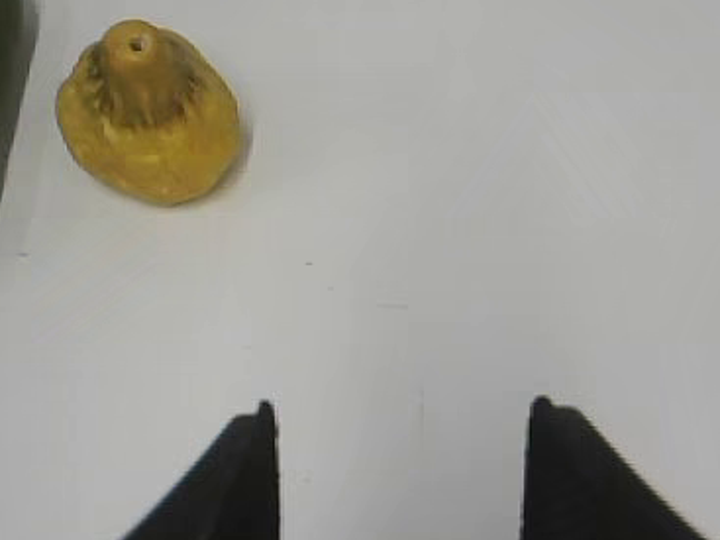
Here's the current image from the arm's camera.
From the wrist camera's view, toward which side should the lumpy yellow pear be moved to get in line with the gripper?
right
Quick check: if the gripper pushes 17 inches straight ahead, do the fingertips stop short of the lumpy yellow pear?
no
